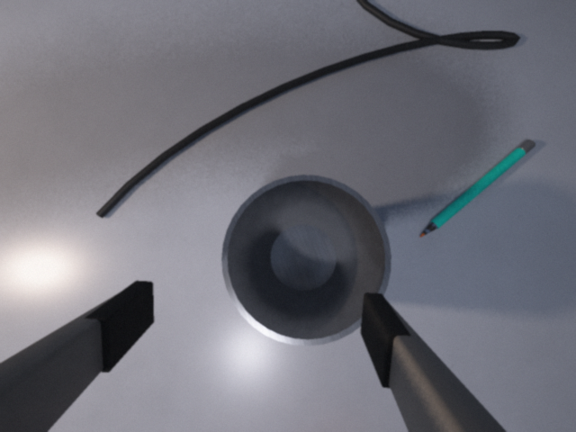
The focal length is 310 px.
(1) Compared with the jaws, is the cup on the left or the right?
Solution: right
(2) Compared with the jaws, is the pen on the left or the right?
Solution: right
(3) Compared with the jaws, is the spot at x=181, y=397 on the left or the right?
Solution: left
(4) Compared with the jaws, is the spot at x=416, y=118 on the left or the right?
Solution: right
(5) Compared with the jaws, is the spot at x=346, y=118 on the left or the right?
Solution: right
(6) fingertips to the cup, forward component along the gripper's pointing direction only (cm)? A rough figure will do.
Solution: ~14 cm
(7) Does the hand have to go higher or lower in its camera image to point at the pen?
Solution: up
